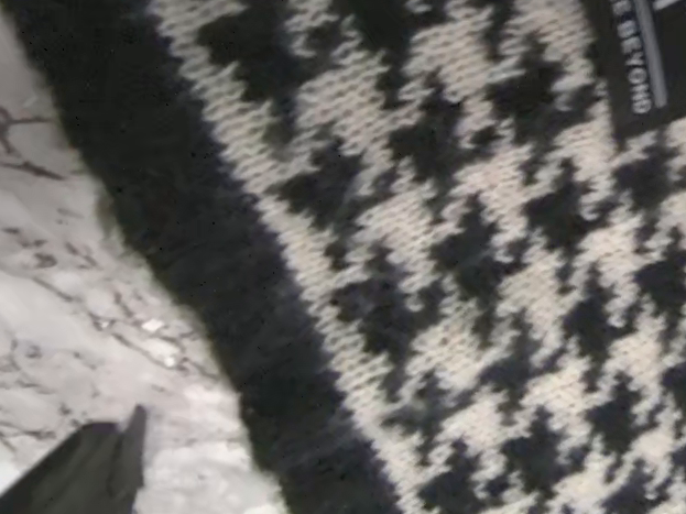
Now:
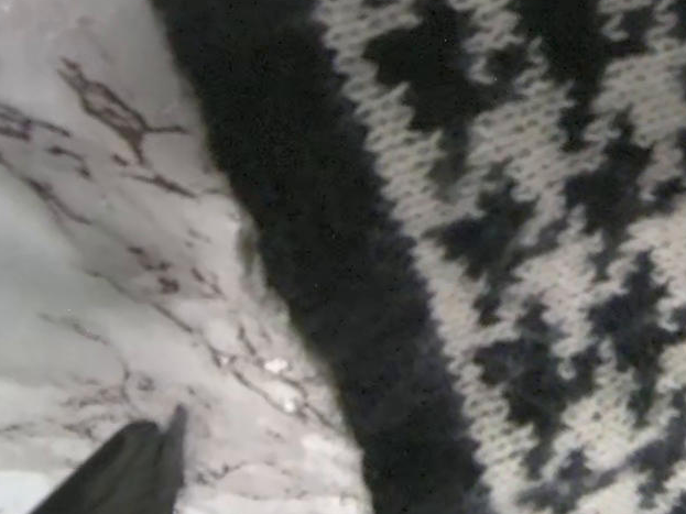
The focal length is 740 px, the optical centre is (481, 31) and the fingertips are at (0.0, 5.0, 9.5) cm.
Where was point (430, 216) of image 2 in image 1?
[269, 174]
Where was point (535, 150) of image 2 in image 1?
[357, 110]
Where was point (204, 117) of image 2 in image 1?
[56, 102]
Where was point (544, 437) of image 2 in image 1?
[398, 363]
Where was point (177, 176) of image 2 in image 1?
[44, 161]
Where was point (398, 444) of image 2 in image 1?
[267, 382]
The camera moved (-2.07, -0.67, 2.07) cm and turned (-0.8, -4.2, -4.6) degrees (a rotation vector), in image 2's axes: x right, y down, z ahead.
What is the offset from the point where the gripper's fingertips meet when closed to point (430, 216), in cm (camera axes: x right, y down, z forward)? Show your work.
Match in image 1: (269, 174)
Lens distortion: small
Corrected for the turn = (269, 174) rotated by (0.8, 4.2, 4.6) degrees = (317, 146)
Disparity in x = 317 − 430 = -113 px
Pixels from centre = 317 − 481 = -164 px
Depth = (focal length × move right − pixels from centre × move ahead) / disparity = (740 × (-2.07) − (-164) × 2.07) / (-113) = (-1531.8 − (-339.48)) / (-113) = -1192.32 / (-113) = 10.6 cm
Right of the camera = (x − centre x) × depth / focal length = (430 − 481) × 10.6 / 740 = -0.7 cm
Down from the camera = (y − centre y) × depth / focal length = (216 − 31) × 10.6 / 740 = 2.6 cm
From the fingertips = (right, down, depth) − fingertips = (-0.7, 2.6, 10.6) − (0.0, 5.0, 9.5) = (-0.7, -2.4, 1.1) cm
Between the fingers? no
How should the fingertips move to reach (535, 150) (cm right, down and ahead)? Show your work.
Match in image 1: (357, 110)
Lens distortion: small
Corrected for the turn = (357, 110) rotated by (0.8, 4.2, 4.6) degrees = (407, 91)
Disparity in x = 407 − 535 = -128 px
Pixels from centre = 407 − 481 = -74 px
Depth = (focal length × move right − pixels from centre × move ahead) / disparity = (740 × (-2.07) − (-74) × 2.07) / (-128) = (-1531.8 − (-153.18)) / (-128) = -1378.62 / (-128) = 10.8 cm
Right of the camera = (x − centre x) × depth / focal length = (535 − 481) × 10.8 / 740 = 0.8 cm
Down from the camera = (y − centre y) × depth / focal length = (150 − 31) × 10.8 / 740 = 1.7 cm
From the fingertips = (right, down, depth) − fingertips = (0.8, 1.7, 10.8) − (0.0, 5.0, 9.5) = (0.8, -3.3, 1.3) cm
Between the fingers? no
